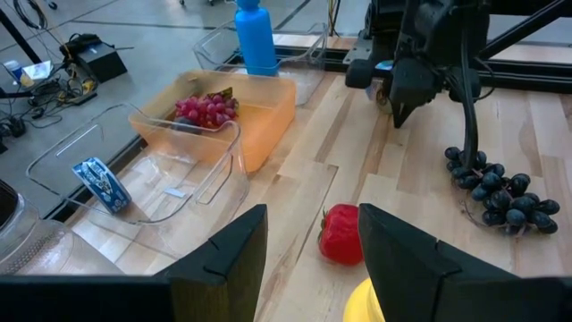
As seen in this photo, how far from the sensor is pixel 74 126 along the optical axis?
2.273 meters

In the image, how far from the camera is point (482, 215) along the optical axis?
343 millimetres

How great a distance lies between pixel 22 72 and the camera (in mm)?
2534

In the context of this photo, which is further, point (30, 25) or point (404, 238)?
point (30, 25)

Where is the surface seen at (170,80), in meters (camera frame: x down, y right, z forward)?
(-0.758, -1.076, 2.623)

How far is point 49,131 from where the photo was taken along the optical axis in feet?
7.458

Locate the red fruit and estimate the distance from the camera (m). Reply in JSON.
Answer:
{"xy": [340, 234], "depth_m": 0.305}

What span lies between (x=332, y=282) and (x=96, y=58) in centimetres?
312.7

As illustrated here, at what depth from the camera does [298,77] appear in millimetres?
652

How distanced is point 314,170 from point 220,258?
0.391m

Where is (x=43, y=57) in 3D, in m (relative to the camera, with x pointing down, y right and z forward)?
(-1.095, -2.542, 2.968)

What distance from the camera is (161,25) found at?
3737 mm

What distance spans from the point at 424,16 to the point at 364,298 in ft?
1.023

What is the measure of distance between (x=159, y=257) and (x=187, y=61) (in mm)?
2867

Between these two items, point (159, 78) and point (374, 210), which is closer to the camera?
point (374, 210)

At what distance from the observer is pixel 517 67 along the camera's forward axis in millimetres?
547

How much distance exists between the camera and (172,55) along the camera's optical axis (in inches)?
118.67

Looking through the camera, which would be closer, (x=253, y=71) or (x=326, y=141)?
(x=326, y=141)
